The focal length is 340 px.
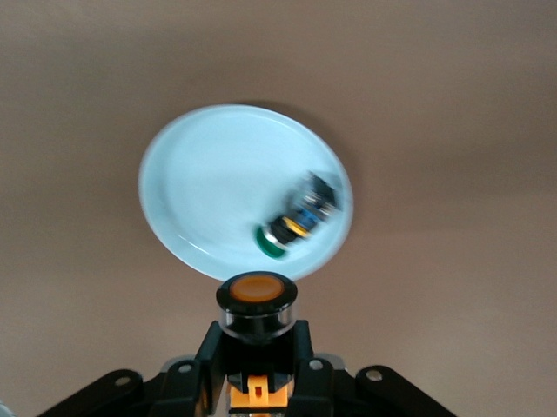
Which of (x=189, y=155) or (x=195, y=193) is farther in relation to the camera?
(x=195, y=193)

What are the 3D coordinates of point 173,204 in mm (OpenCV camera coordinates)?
(-102, -7, 321)

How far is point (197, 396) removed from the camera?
101 mm

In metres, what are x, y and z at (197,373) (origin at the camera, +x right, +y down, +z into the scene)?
(-0.029, 0.055, 0.115)

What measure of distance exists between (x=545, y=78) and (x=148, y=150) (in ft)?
1.044

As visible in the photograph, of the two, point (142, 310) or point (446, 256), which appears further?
point (142, 310)

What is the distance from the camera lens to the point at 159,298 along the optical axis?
1.311ft

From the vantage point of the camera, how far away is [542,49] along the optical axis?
0.236m

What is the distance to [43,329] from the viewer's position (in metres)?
0.448

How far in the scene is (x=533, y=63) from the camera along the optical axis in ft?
0.790

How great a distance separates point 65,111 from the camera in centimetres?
28.2

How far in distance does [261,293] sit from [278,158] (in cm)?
16.5

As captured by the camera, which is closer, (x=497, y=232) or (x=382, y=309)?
(x=497, y=232)

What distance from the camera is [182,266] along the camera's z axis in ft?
1.210

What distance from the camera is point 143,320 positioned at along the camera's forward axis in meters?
0.424

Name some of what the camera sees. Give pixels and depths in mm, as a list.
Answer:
- blue plate [210,182]: 307 mm
- orange switch [258,302]: 141 mm

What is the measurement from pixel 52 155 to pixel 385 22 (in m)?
0.302

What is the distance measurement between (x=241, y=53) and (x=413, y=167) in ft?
0.555
